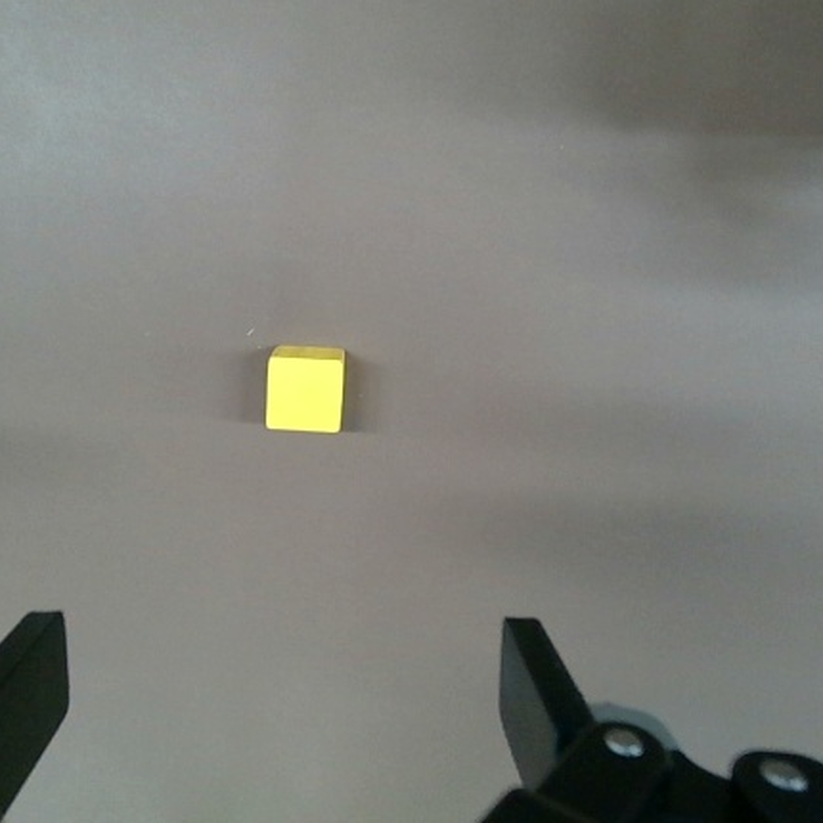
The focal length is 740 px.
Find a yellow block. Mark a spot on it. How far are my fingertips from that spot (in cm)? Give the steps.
Where the fingertips would meet: pixel (291, 636), depth ≈ 16.4 cm
Yellow block: pixel (303, 374), depth ≈ 48.5 cm
Ahead = object depth − fingertip depth = 48.5 − 16.4 = 32.1 cm
Right of the fingertips ≈ -1.3 cm
Down from the fingertips ≈ -5.5 cm
Straight-line distance = √(ahead² + right² + down²) = √(32.1² + (-1.3)² + (-5.5)²) = 32.6 cm
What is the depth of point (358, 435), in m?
0.544
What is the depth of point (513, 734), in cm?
13.6
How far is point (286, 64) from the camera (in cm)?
49.5
